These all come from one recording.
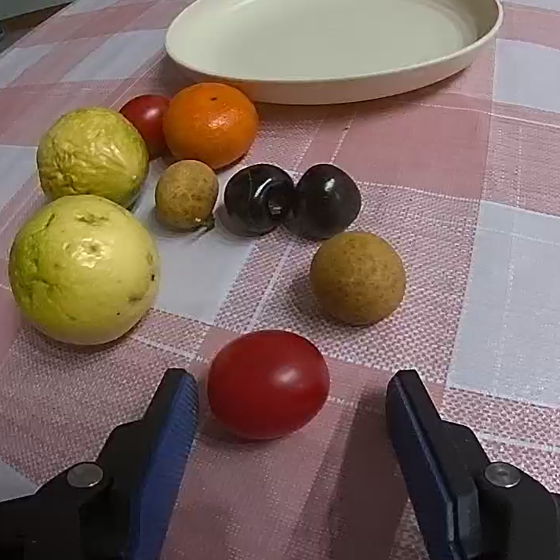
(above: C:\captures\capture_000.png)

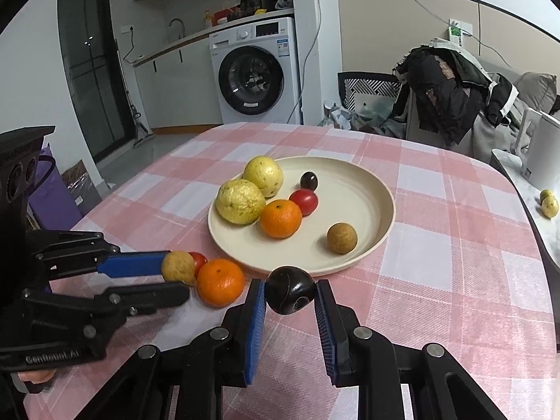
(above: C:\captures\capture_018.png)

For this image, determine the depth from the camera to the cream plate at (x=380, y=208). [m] 0.256 m
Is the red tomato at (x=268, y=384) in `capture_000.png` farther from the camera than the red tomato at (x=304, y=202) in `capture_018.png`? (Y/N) N
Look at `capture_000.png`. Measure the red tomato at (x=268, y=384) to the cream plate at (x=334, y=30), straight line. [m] 0.243 m
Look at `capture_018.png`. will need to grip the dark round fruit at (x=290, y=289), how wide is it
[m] 0.026 m
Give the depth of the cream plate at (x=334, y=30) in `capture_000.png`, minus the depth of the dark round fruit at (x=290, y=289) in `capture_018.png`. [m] 0.162 m
